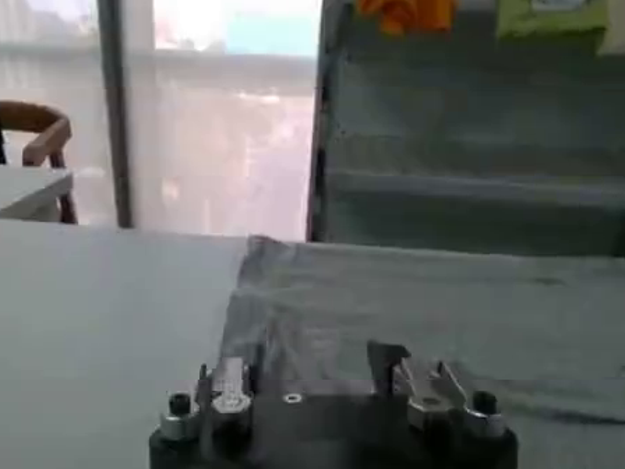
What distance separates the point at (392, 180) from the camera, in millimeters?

995 millimeters, roughly.

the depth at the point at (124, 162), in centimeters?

Roughly 166.4 centimeters from the viewpoint.

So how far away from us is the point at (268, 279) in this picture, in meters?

Approximately 0.388 meters.

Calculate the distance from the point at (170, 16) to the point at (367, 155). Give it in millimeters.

approx 872 millimeters

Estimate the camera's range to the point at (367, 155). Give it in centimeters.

Estimated at 114.4 centimeters.

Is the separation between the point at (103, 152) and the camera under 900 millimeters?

No

